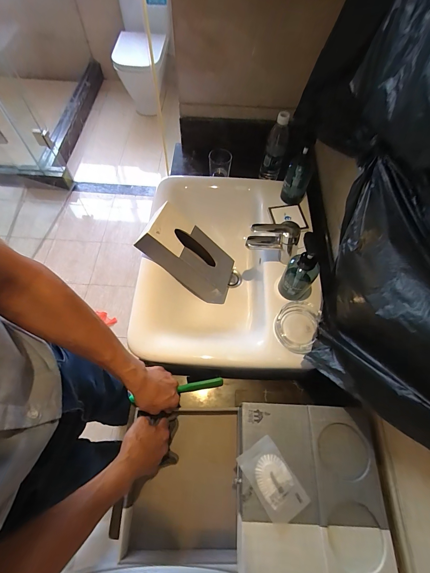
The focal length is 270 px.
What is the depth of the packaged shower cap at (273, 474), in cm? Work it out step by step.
Edges: (250, 447), (295, 516)
Physical size ~ 13.5 cm
Apparent size = sqrt((295 - 250)**2 + (516 - 447)**2) = 82 px
Depth = focal length * physical size / apparent size = 270 * 13.5 / 82 = 44.5 cm
